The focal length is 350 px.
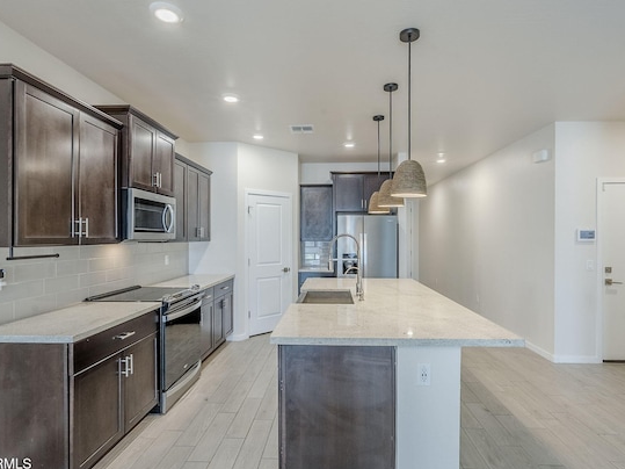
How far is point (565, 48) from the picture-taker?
2342 mm

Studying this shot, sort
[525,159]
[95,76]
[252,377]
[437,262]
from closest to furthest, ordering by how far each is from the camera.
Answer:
[95,76] < [252,377] < [525,159] < [437,262]

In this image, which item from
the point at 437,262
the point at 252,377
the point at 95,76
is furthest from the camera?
the point at 437,262

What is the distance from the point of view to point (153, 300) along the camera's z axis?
2.80 meters

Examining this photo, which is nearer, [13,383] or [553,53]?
[13,383]

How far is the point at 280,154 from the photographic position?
5.24 meters

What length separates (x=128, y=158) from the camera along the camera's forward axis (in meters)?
2.68

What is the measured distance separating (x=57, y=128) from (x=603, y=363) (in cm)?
543

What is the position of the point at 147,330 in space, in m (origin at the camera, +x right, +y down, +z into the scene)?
(-1.22, 0.71, 2.61)

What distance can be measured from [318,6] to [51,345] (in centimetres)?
234

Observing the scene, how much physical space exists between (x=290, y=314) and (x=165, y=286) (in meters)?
1.93

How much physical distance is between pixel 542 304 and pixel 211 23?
14.3 ft

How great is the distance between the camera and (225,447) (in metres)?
2.35

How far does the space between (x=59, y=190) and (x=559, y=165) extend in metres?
4.61

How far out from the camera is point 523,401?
296cm

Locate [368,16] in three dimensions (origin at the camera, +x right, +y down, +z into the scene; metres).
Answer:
(0.33, -1.27, 2.05)

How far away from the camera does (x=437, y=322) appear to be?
2.01 meters

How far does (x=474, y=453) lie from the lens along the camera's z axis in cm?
224

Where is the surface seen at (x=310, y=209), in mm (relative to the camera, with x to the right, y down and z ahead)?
(-32, -409, 5737)

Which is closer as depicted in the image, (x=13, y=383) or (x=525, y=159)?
(x=13, y=383)

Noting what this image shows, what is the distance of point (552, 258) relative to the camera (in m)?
3.85

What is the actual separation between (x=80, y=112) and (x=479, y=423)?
3552mm
